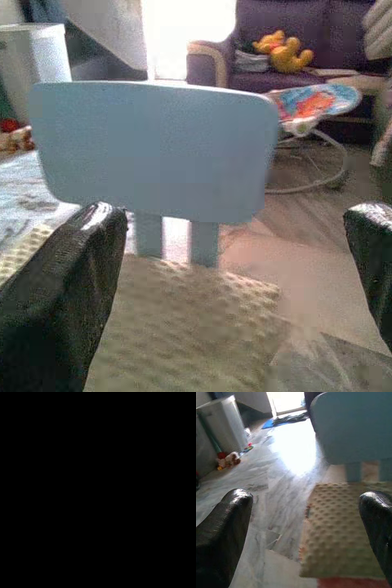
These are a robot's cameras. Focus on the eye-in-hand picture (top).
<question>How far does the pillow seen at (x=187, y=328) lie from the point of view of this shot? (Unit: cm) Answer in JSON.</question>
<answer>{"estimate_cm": 39.7}</answer>
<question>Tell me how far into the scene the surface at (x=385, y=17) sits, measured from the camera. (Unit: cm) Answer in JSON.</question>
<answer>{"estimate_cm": 144.9}</answer>
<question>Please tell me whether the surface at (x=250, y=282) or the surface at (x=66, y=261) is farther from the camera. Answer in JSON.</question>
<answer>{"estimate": "surface at (x=250, y=282)"}</answer>
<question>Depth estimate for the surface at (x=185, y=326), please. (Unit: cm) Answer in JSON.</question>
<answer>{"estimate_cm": 39.9}</answer>
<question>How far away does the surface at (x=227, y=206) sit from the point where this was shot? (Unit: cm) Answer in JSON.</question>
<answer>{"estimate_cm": 47.5}</answer>
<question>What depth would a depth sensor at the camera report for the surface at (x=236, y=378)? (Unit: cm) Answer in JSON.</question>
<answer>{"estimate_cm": 35.5}</answer>
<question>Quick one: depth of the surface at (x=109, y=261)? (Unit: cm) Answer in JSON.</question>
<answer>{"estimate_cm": 8.7}</answer>
